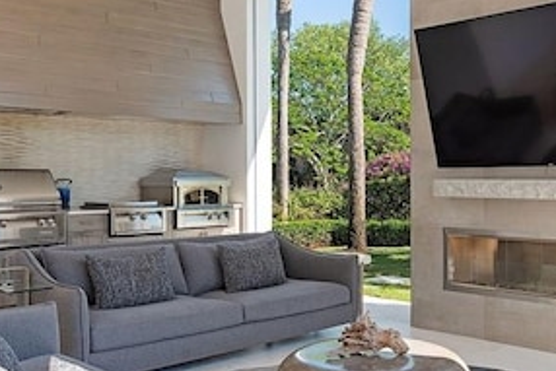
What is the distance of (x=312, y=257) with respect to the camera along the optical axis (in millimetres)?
5233

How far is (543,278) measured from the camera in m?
4.54

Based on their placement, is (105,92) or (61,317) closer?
(61,317)

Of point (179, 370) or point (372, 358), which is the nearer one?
point (372, 358)

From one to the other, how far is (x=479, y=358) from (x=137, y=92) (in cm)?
406

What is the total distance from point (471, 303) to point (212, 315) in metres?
1.93

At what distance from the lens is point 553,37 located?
14.0ft

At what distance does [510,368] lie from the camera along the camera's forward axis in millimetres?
4084

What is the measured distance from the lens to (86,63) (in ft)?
20.9

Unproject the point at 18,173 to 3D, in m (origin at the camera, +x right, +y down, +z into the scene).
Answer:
(-2.26, -0.10, 6.31)

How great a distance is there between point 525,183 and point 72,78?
13.1 feet

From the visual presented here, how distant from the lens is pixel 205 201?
7232 millimetres

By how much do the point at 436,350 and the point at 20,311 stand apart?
6.40 ft

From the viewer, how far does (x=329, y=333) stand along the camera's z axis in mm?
5243

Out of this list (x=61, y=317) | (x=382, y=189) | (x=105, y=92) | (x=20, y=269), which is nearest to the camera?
(x=61, y=317)

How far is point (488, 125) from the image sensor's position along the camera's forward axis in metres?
4.72

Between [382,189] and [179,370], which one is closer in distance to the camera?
[179,370]

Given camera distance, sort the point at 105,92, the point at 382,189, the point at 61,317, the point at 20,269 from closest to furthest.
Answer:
the point at 61,317, the point at 20,269, the point at 105,92, the point at 382,189

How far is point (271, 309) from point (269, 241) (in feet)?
2.59

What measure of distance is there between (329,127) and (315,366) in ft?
28.6

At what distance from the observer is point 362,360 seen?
10.3ft

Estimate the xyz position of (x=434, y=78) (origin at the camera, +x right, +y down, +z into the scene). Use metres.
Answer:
(1.17, -0.80, 5.00)

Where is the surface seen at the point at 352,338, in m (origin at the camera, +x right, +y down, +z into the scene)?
(0.36, 0.73, 3.22)
